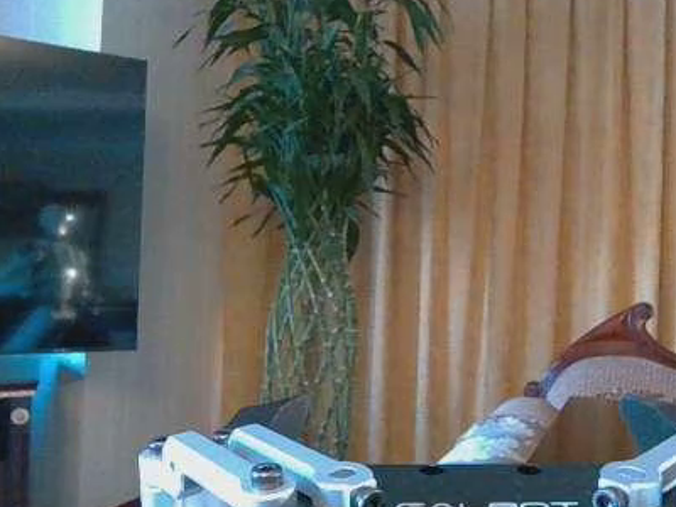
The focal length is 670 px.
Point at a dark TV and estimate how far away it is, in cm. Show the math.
Location: (17, 161)
Opposite edges: (16, 41), (16, 352)
Size in the image = 352 − 41 = 311 px
Actual size ≈ 92.3 cm
Depth = focal length × actual size ÷ size in the image = 670 × 92.3 ÷ 311 = 198.8 cm
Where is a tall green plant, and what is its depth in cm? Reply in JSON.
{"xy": [315, 117], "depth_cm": 203.7}
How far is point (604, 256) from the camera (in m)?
2.53
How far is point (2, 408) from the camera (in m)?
1.81
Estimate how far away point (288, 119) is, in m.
2.00
